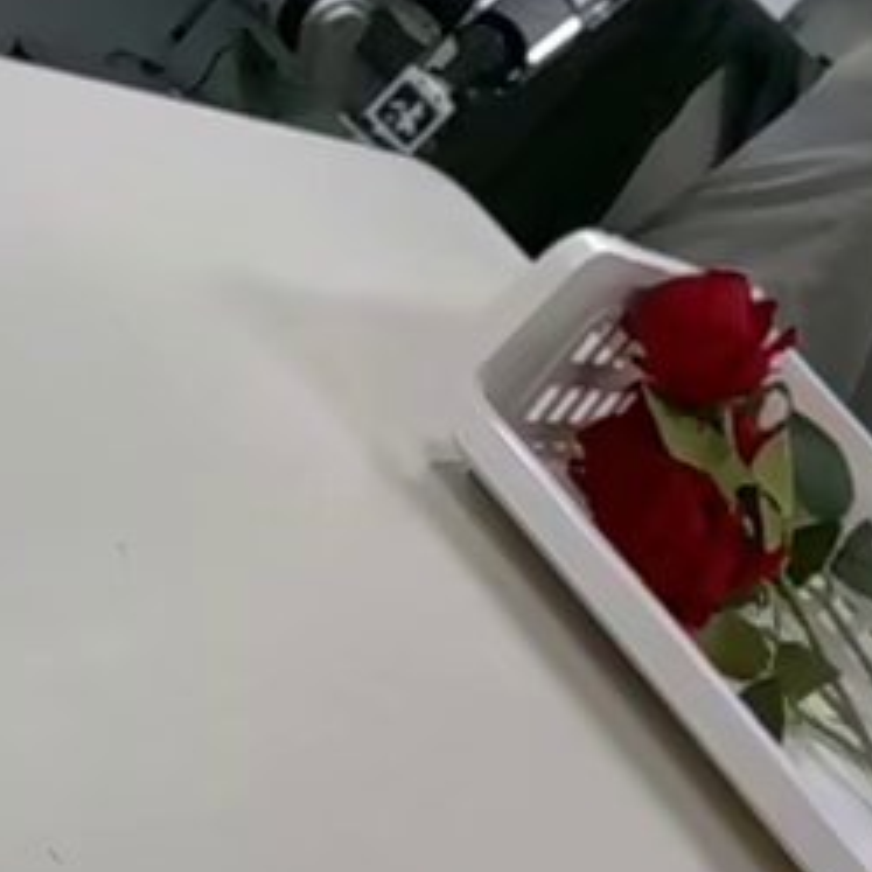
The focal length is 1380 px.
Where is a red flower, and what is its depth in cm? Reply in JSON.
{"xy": [695, 341], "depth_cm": 65.6}
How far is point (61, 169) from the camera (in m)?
0.56
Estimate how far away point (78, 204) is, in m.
0.55
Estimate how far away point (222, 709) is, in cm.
39.8
